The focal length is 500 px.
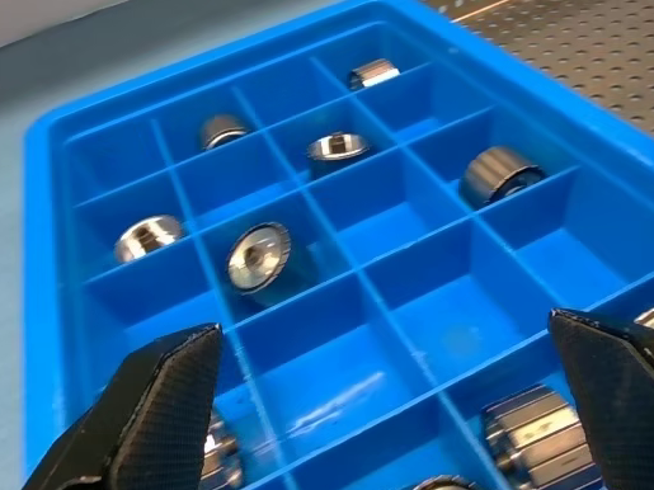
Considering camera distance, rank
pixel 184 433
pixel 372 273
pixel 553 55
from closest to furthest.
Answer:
pixel 184 433 < pixel 372 273 < pixel 553 55

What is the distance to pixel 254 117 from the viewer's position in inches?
11.20

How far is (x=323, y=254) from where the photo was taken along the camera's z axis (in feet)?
0.77

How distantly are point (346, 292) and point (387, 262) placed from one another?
0.02m

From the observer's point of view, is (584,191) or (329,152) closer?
(584,191)

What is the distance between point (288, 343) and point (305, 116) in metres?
0.13

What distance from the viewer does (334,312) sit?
0.665ft

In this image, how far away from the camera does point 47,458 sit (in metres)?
0.06

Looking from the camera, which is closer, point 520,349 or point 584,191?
point 520,349

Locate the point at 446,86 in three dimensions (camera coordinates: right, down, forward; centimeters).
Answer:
(6.6, -8.8, 28.0)

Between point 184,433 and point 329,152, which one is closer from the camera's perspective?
point 184,433

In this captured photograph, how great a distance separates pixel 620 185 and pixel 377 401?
125 mm

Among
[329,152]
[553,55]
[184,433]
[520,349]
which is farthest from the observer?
[553,55]

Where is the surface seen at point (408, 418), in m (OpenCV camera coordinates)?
(0.026, 0.056, 0.157)

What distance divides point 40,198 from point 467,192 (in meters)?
0.20

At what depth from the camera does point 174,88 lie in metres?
0.29

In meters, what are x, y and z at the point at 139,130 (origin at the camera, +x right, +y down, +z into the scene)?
(-0.109, -0.067, 0.295)

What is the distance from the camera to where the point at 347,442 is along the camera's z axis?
152 millimetres

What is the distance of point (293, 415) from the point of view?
194 mm

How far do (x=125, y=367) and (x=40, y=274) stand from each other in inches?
5.64

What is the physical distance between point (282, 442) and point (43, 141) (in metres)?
0.20

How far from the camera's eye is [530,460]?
135mm

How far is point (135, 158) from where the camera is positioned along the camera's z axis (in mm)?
299
